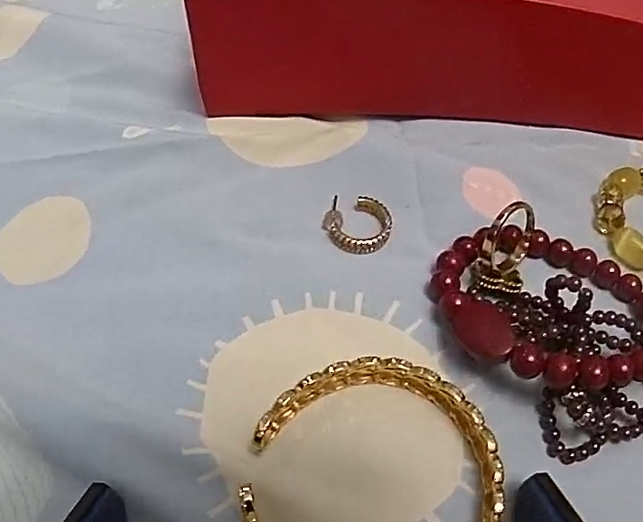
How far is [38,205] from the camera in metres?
0.16

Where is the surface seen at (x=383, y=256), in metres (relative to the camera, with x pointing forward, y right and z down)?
(0.149, 0.017, -0.001)

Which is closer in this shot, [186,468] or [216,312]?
[186,468]

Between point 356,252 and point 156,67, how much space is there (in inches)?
4.69

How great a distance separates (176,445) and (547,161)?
142mm

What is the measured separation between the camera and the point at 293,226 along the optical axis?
0.16 metres

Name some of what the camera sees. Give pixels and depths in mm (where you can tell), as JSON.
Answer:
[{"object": "gold chain-link bangle", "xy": [374, 490]}, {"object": "red cardboard box", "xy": [494, 42], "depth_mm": 157}]

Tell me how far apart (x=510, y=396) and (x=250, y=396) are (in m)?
0.06

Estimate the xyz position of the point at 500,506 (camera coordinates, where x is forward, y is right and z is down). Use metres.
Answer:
(0.107, 0.039, 0.052)

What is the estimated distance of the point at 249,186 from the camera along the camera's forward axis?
16.5cm

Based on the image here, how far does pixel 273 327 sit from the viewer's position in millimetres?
137

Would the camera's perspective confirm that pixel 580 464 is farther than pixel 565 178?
No

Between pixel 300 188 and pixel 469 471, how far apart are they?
93 millimetres

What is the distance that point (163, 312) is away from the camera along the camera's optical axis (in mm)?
140

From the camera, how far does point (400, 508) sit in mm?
110

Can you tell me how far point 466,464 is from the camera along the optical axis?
0.12m

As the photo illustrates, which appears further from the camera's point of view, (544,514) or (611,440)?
(611,440)

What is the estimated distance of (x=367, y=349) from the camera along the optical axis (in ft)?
0.44
